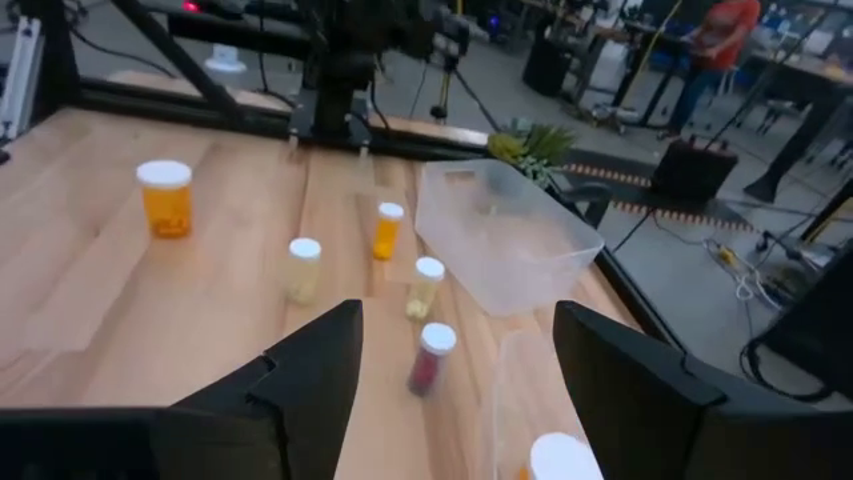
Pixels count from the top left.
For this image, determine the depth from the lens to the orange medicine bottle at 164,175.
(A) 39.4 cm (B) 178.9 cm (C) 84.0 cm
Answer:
A
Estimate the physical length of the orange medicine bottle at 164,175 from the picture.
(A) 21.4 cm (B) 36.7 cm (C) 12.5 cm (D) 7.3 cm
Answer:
D
